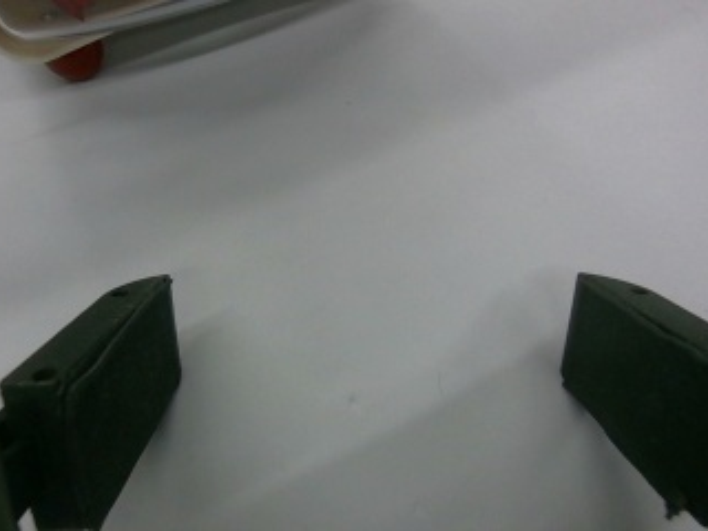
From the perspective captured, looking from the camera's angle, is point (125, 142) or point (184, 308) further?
point (125, 142)

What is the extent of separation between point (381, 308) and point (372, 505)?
4.0cm

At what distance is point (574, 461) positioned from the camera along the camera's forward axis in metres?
0.09

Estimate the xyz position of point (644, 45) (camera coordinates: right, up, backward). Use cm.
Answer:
(9.4, 7.1, -15.8)

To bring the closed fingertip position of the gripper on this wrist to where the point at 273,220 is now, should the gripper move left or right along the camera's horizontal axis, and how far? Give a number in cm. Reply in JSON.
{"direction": "left", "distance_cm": 2.5}

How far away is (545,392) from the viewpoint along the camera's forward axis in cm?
10.1

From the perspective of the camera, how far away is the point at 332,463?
0.09 m

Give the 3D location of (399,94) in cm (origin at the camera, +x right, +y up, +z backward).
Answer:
(1.3, 5.1, -14.2)

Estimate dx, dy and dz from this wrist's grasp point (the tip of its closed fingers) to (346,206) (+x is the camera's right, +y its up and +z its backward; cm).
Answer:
(-0.7, 2.2, -0.8)

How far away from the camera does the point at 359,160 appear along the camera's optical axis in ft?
0.42

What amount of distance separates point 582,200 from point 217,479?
0.356ft

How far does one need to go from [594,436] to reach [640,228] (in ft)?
0.18

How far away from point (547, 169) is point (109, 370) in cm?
11.5

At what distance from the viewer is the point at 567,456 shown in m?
0.10

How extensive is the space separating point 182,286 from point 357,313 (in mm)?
40

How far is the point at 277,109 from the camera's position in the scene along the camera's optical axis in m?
0.14

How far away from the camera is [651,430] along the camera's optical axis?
0.234 feet

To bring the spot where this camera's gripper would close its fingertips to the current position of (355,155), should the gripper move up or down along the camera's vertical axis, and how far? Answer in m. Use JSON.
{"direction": "up", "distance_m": 0.037}

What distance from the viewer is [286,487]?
3.51 inches

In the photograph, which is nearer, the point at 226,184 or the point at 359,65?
the point at 226,184

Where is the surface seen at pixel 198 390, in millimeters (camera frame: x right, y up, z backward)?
(-32, -26, -97)

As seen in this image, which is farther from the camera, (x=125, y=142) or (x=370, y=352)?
(x=125, y=142)

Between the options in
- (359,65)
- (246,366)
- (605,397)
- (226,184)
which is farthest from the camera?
(359,65)

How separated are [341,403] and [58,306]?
6.7 cm

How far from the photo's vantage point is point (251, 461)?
0.299 ft

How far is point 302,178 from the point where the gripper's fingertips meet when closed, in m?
0.04

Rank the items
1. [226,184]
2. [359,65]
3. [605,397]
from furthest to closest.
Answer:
[359,65] > [226,184] > [605,397]
